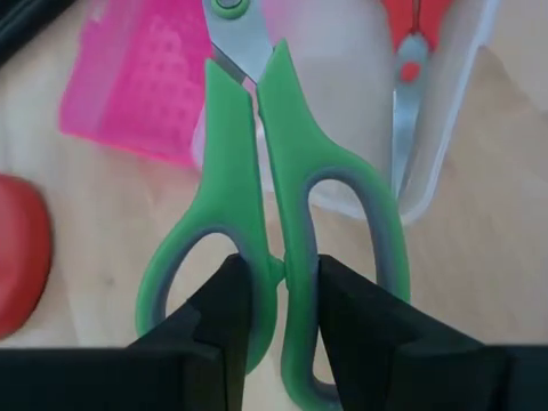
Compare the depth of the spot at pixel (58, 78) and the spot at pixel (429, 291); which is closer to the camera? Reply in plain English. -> Looking at the spot at pixel (58, 78) and the spot at pixel (429, 291), what sits nearer the lens is the spot at pixel (429, 291).
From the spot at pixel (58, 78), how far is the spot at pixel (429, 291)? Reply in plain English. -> Taking depth into account, the spot at pixel (58, 78) and the spot at pixel (429, 291) are 34.9 centimeters apart.
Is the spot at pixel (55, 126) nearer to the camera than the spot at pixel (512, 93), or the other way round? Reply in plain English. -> Of the spot at pixel (512, 93) and the spot at pixel (55, 126), the one in front from the camera's view is the spot at pixel (512, 93).
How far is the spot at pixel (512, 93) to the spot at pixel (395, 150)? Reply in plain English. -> Going straight from the spot at pixel (512, 93) to the spot at pixel (395, 150) covers 6.6 centimeters.
